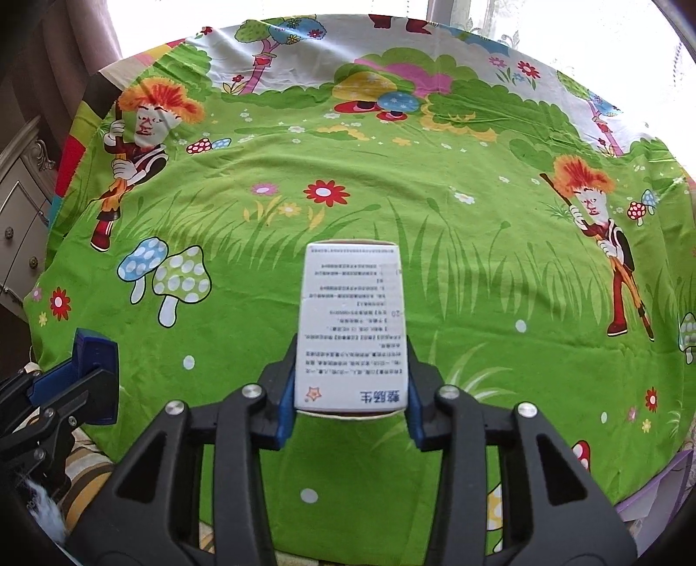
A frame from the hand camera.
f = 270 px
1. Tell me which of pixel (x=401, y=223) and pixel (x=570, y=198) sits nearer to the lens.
pixel (x=401, y=223)
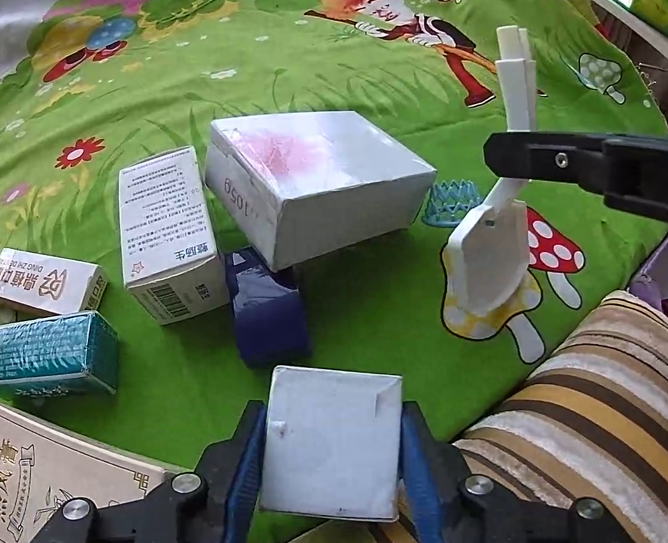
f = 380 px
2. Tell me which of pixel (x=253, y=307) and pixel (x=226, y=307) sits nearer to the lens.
pixel (x=253, y=307)
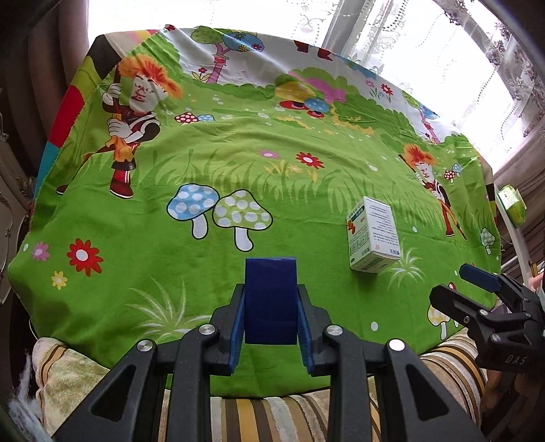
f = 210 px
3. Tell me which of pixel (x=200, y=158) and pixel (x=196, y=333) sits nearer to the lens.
pixel (x=196, y=333)
